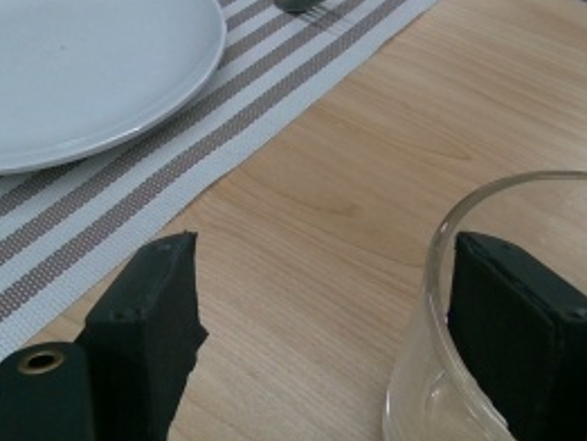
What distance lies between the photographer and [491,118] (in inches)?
10.09

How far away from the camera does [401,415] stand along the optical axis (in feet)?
0.51

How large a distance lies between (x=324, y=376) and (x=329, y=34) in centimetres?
21.7

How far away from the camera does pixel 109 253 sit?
0.20m

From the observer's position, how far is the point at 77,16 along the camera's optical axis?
0.30 m

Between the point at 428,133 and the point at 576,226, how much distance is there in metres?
0.14

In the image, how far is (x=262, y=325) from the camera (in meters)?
0.18

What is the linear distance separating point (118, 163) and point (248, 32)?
0.418 feet

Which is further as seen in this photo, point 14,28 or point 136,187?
point 14,28

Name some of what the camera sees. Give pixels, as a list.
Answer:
- glass [437,417]

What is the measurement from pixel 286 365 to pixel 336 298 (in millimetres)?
33

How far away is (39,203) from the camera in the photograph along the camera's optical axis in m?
0.22

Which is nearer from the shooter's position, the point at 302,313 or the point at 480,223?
the point at 480,223

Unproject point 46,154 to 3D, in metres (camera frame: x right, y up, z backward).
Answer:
(-0.108, 0.029, -0.211)

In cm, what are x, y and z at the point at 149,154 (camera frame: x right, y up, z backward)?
(-7.0, 3.2, -23.6)

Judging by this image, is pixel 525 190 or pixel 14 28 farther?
pixel 14 28

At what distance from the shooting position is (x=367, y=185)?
0.23 metres

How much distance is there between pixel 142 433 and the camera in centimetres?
6.8
